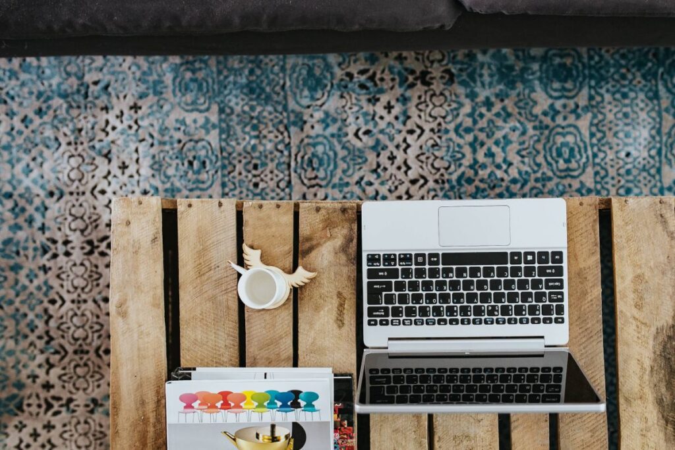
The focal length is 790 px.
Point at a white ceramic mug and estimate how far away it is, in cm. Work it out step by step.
Pixel: (261, 287)
Edge pixels: (227, 261), (287, 298)
Apparent size = √((287 - 227)² + (298 - 261)²) = 70 px
Physical size ≈ 9.7 cm
Distance = focal length × physical size / apparent size = 790 × 9.7 / 70 = 109.5 cm
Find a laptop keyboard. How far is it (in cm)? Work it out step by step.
Pixel: (465, 288)
Edge pixels: (367, 289), (563, 286)
Apparent size = √((563 - 367)² + (289 - 286)²) = 196 px
Physical size ≈ 26.9 cm
Distance = focal length × physical size / apparent size = 790 × 26.9 / 196 = 108.4 cm
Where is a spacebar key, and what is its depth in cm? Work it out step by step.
Pixel: (474, 258)
Edge pixels: (441, 259), (507, 257)
Apparent size = √((507 - 441)² + (259 - 257)²) = 66 px
Physical size ≈ 9.2 cm
Distance = focal length × physical size / apparent size = 790 × 9.2 / 66 = 110.1 cm
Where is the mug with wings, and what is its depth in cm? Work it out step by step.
Pixel: (277, 272)
Edge pixels: (227, 261), (304, 284)
Apparent size = √((304 - 227)² + (284 - 261)²) = 80 px
Physical size ≈ 11.1 cm
Distance = focal length × physical size / apparent size = 790 × 11.1 / 80 = 109.6 cm
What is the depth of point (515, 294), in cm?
107.4
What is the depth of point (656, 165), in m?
1.342
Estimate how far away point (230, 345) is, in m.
1.108
